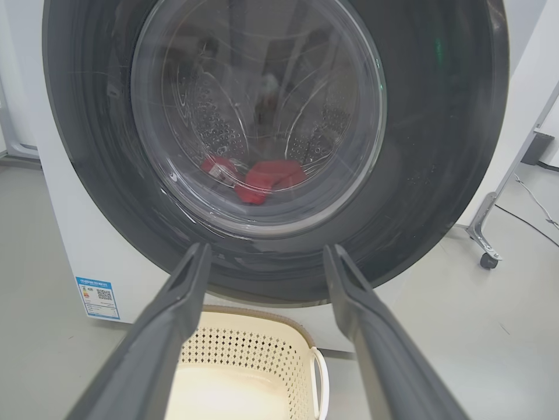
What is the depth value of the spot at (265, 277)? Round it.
About 39 cm from the camera.
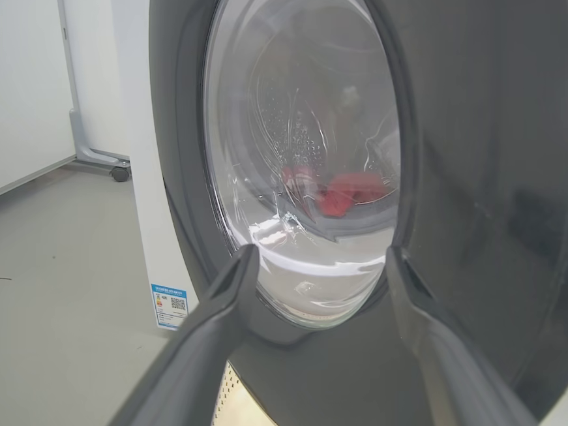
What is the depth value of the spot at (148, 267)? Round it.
About 58 cm from the camera.
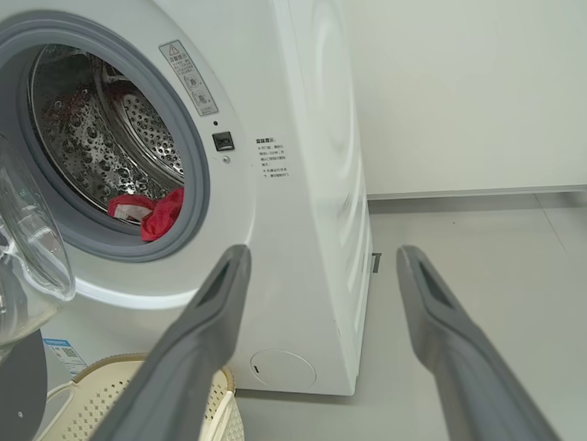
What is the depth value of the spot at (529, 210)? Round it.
About 104 cm from the camera.
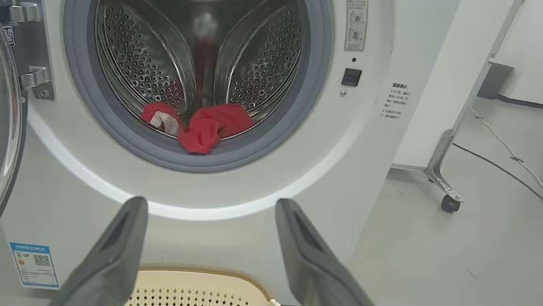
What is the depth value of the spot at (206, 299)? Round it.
About 52 cm from the camera.
